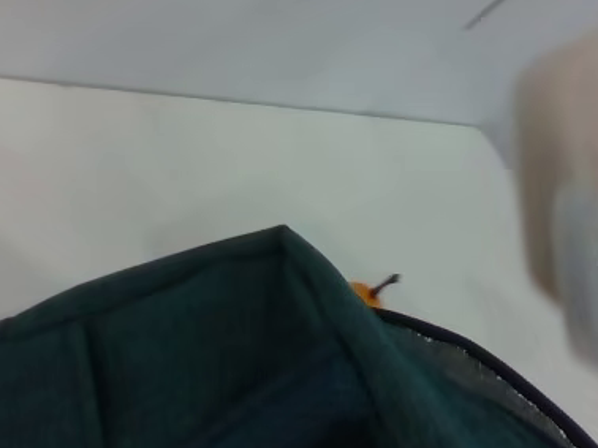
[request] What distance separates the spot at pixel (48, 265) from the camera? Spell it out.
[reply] forty-five centimetres
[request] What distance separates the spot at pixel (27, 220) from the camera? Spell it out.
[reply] forty-six centimetres
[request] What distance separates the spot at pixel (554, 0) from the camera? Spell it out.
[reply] seventy-three centimetres
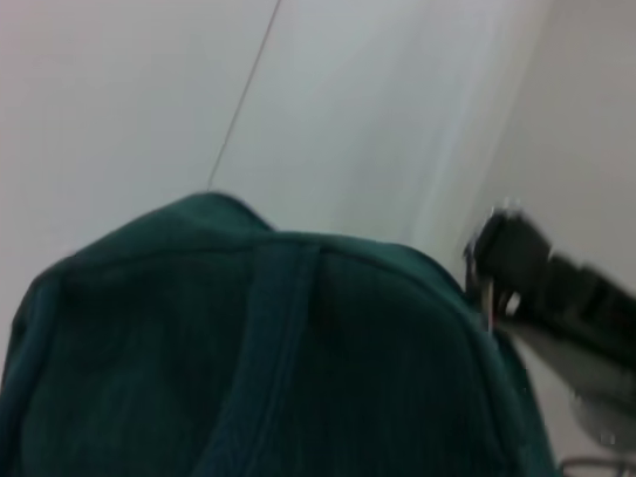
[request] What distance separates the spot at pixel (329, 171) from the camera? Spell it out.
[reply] eighty-five centimetres
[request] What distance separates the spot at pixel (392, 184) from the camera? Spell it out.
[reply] one hundred four centimetres
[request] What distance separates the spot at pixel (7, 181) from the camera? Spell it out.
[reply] forty-five centimetres
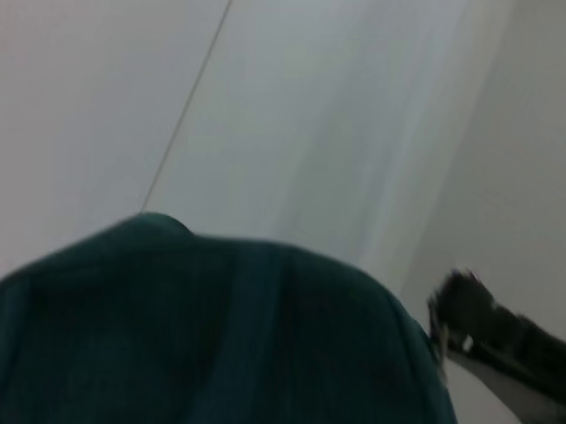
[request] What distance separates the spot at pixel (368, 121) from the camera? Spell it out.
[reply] one hundred eleven centimetres
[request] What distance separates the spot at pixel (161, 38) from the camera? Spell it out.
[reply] sixty-five centimetres
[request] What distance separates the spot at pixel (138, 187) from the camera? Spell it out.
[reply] seventy centimetres
